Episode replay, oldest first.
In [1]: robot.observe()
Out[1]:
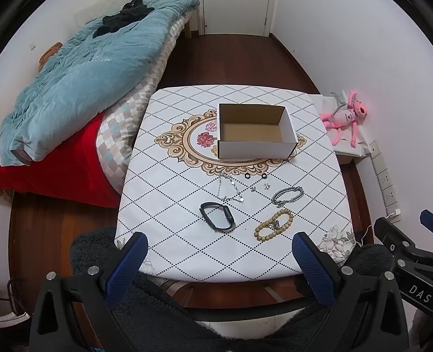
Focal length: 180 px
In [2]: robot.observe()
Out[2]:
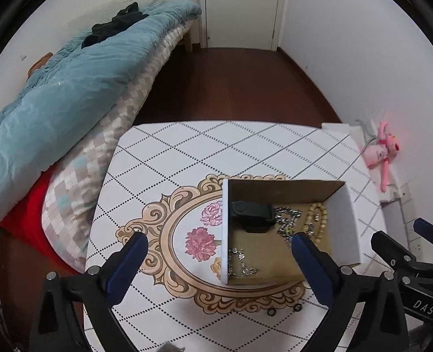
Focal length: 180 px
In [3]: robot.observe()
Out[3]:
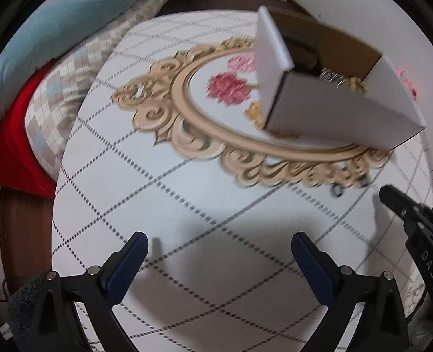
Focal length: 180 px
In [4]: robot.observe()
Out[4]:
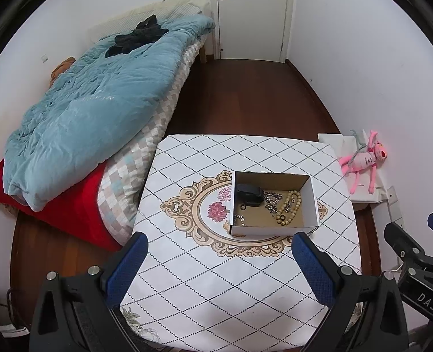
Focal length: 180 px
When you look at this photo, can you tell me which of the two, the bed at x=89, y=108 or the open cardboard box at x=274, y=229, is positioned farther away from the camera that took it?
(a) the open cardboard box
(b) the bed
b
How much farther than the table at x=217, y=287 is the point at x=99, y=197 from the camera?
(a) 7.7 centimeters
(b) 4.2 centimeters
a
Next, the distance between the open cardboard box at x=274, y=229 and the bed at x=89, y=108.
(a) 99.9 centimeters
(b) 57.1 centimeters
b
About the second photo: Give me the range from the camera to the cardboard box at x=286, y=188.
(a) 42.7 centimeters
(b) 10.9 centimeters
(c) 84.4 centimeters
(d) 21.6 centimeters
d
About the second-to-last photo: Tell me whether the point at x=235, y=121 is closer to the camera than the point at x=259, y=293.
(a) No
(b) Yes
a
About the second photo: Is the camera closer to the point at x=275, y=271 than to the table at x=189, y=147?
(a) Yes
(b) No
a
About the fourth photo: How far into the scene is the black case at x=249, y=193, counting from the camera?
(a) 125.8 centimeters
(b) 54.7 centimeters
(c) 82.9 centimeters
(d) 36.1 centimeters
d
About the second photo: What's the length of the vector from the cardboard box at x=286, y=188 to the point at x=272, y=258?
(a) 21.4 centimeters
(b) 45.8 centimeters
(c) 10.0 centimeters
c
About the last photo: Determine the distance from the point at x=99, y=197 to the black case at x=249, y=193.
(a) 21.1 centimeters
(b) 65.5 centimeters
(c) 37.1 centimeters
c
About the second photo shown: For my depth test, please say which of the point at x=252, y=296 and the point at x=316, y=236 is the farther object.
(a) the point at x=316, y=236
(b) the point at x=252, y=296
a
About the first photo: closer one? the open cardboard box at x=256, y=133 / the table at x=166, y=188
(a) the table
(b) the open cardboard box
a
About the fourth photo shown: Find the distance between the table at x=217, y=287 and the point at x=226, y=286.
1.9 centimeters
